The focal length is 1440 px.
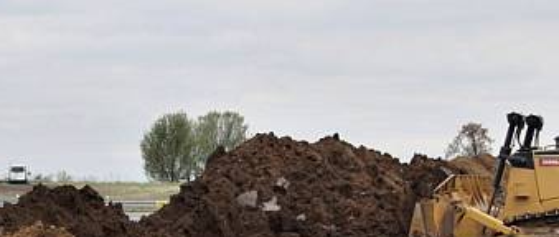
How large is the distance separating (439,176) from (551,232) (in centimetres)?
585

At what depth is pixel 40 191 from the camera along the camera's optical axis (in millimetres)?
24330

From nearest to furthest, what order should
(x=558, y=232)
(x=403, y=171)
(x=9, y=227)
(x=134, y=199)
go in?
(x=9, y=227)
(x=558, y=232)
(x=403, y=171)
(x=134, y=199)

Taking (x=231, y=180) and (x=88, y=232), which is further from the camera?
(x=231, y=180)

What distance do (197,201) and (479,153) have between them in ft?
41.8

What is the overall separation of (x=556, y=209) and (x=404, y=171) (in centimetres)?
643

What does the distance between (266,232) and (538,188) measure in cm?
506

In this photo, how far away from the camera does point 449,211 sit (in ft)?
87.0

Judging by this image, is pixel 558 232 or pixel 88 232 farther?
pixel 558 232

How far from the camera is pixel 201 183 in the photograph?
95.8ft

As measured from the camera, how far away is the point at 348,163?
31401 millimetres

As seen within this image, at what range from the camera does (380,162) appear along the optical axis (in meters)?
32.5

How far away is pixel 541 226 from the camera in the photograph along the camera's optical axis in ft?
86.9

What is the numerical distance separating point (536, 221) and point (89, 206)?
822 centimetres

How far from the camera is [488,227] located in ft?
85.8

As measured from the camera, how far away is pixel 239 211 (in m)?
27.6

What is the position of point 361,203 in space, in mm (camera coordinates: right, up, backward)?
(1675, -1731, -29473)

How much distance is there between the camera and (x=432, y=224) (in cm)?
2662

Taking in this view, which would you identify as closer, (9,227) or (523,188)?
(9,227)

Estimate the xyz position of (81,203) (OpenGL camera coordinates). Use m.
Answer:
(-3.35, -1.44, -24.29)

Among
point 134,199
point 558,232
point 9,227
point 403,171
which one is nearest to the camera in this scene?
point 9,227

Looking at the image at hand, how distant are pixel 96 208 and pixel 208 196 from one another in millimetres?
4283

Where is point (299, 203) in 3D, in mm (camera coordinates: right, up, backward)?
(395, -1700, -28895)
